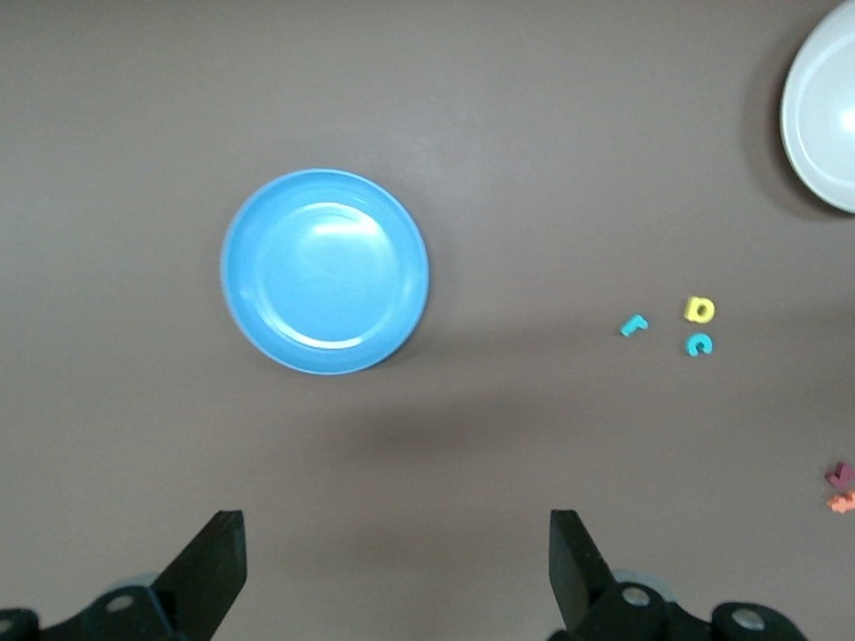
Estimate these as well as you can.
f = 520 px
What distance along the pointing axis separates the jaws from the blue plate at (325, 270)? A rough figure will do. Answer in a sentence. Depth-wise, along the approach, the blue plate at (325, 270) lies in front of the fingers by 0.36 metres.
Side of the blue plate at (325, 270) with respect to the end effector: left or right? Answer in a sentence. In the photo, the blue plate at (325, 270) is found to the left of the gripper.
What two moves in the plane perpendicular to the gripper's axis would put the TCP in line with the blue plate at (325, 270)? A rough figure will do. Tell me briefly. It's 0.10 metres to the left and 0.09 metres up.
